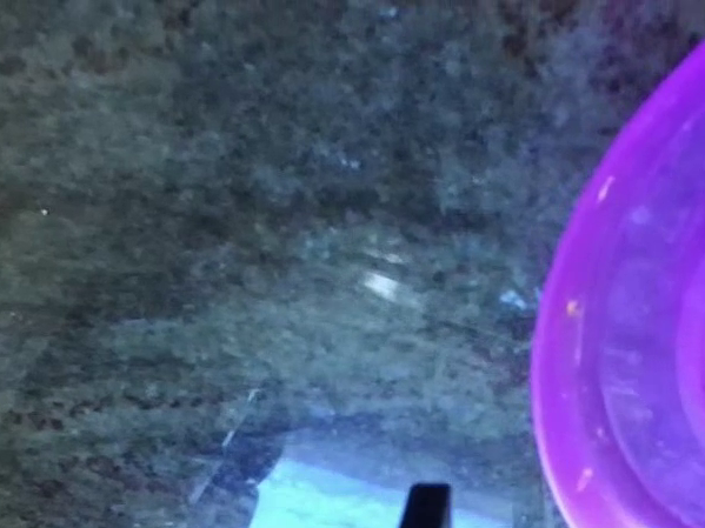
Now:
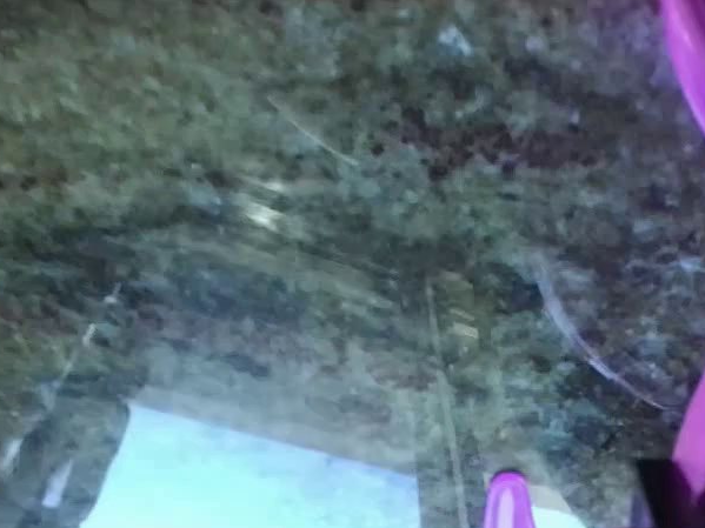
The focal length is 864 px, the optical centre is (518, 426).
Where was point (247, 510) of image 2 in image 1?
out of view
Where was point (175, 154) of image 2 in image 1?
[302, 382]
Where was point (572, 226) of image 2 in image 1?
hidden
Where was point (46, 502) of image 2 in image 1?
out of view
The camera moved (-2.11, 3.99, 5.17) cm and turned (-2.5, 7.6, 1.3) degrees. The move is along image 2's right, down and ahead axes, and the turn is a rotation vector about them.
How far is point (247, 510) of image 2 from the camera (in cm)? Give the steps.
In image 1: out of view, so can't triangulate
Depth by eye ≈ 25.8 cm
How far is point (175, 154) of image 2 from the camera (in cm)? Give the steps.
In image 1: (302, 382)
Lens distortion: small
With the camera's turn undone = (302, 382) rotated by (2.5, -7.6, -1.3) degrees = (173, 348)
Shift in y = 348 − 154 = 194 px
Pixels from centre = 348 − 426 = -78 px
Depth = (focal length × move down − pixels from centre × move ahead) / shift = (864 × 3.99 − (-78) × 5.17) / 194 = (3447.36 − (-403.26)) / 194 = 3850.62 / 194 = 19.8 cm
